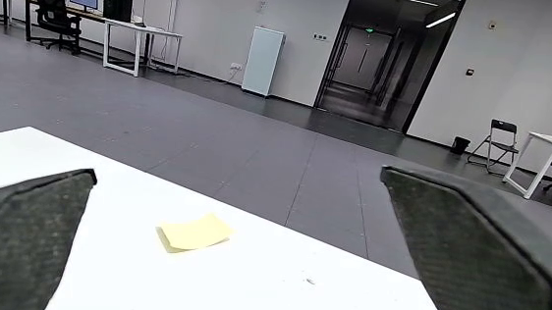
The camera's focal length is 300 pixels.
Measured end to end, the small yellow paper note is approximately 0.088 metres.
